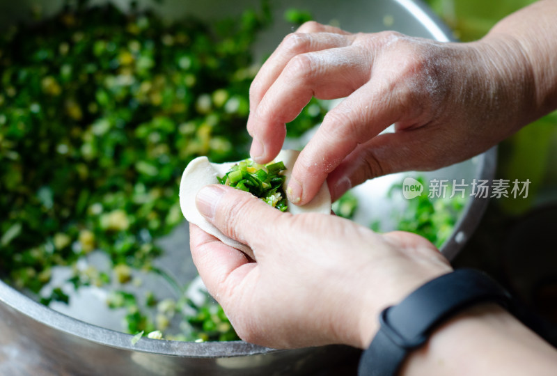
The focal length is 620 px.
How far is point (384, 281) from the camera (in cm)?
25.2
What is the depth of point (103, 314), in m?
0.432
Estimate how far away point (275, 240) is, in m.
0.274
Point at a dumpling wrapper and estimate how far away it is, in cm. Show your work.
Location: (209, 176)
Endpoints: (179, 193), (330, 196)
Span in the image = sqrt((330 - 179)^2 + (196 - 193)^2) = 151 px
Physical span: about 8.0 cm
Depth = focal length * physical span / span in the image = 620 * 8.0 / 151 = 32.8 cm
